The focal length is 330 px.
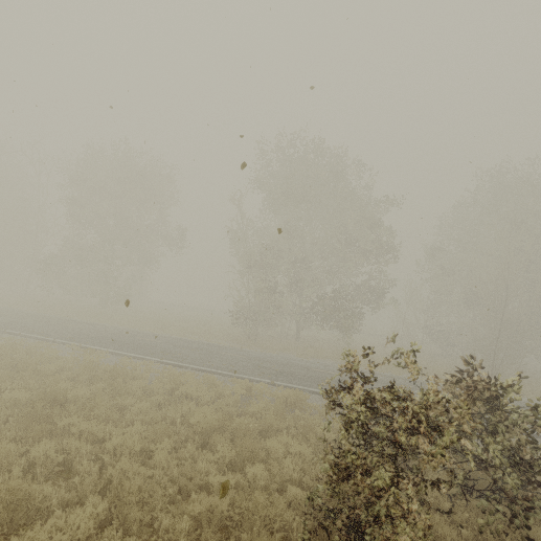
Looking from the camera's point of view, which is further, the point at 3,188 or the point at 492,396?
the point at 3,188

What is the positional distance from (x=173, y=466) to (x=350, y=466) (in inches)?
139

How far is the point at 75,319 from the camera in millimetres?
22772

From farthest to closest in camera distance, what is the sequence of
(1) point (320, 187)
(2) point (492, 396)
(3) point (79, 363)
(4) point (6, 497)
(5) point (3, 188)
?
(5) point (3, 188) → (1) point (320, 187) → (3) point (79, 363) → (2) point (492, 396) → (4) point (6, 497)

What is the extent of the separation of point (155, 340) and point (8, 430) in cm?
1195

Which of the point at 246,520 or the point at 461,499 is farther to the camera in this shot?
the point at 461,499

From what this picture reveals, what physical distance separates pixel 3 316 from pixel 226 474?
19742mm

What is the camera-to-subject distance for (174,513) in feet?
16.4

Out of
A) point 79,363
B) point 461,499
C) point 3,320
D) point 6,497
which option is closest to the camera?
point 6,497

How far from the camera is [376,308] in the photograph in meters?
28.0

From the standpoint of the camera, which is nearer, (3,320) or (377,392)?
(377,392)

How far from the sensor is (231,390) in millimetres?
11132

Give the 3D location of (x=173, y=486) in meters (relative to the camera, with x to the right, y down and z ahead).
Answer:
(-1.75, 3.87, 5.75)

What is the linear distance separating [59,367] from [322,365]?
12.9m

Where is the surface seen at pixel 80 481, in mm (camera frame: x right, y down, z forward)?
(-3188, 3542, 5276)

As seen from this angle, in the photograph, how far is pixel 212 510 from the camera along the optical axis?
5159 millimetres

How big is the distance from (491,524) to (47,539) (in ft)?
21.6

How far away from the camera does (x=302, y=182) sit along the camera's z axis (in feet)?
78.6

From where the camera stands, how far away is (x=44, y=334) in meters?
16.1

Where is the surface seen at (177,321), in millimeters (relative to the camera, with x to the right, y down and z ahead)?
(-8474, 4708, 29598)

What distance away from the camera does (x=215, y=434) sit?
24.9ft

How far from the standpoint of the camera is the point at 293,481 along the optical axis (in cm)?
655

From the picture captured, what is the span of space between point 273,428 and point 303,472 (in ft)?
5.83
